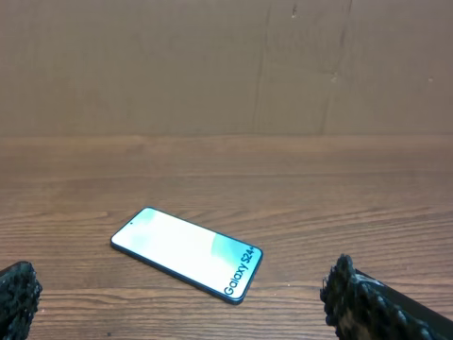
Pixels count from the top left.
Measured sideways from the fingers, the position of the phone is 1.8 cm right.
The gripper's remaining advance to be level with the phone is 17.7 cm.
